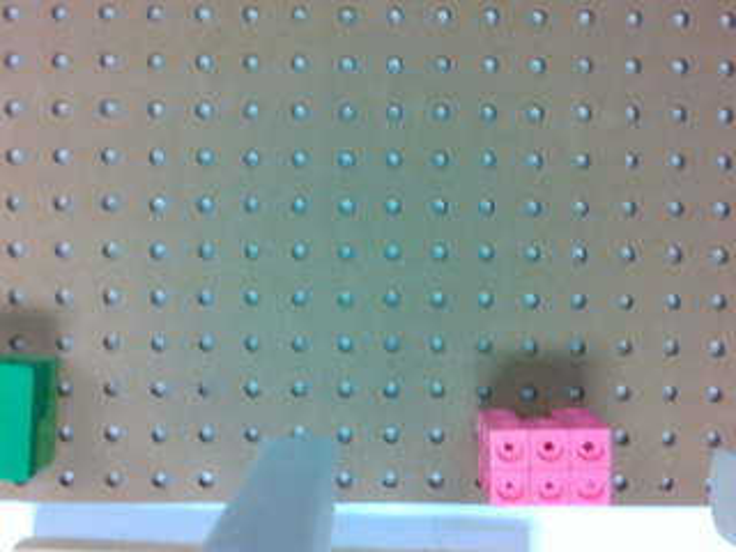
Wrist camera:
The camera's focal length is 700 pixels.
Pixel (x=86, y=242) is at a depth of 15.1 inches.
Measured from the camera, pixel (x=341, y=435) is 15.4 inches away.
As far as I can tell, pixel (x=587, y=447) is 13.9 inches from the camera.
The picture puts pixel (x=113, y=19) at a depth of 14.8 inches.
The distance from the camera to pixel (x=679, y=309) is 15.2 inches.
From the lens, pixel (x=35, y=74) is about 14.9 inches away.
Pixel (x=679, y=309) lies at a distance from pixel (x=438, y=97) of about 6.9 inches.
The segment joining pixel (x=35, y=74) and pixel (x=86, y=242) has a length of 3.6 inches.
